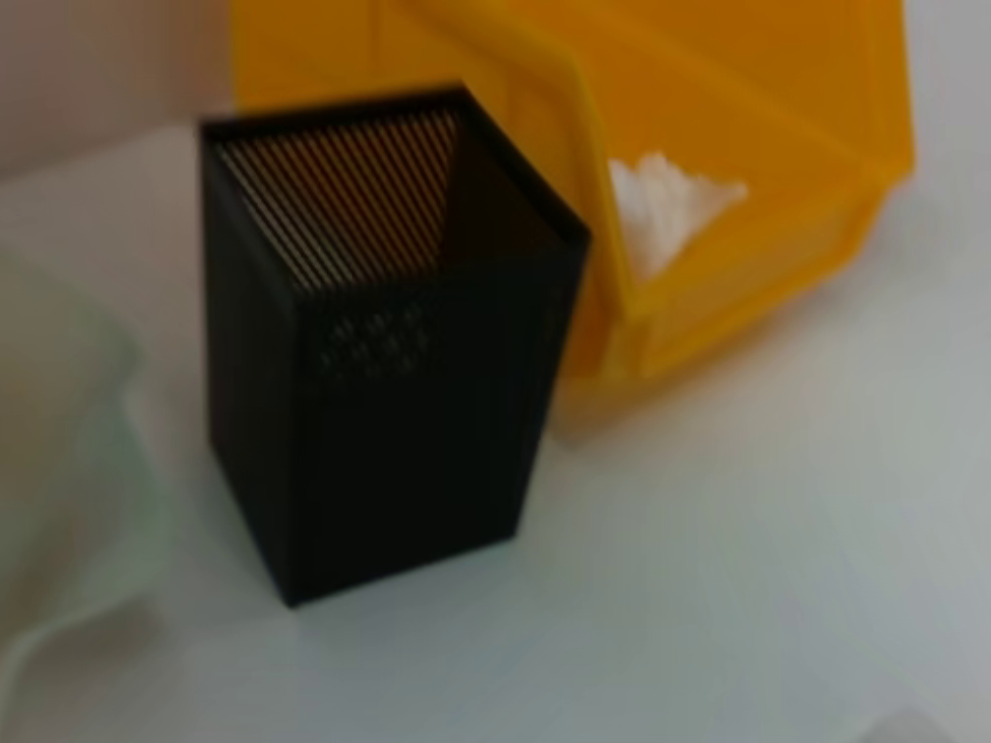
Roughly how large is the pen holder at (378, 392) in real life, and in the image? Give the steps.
Actual span ≈ 12.6 cm
Edges: (390, 95), (406, 570)
Span in pixels = √((406 - 390)² + (570 - 95)²) = 475 px
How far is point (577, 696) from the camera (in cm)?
31.4
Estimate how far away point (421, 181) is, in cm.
32.2
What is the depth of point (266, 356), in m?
0.27
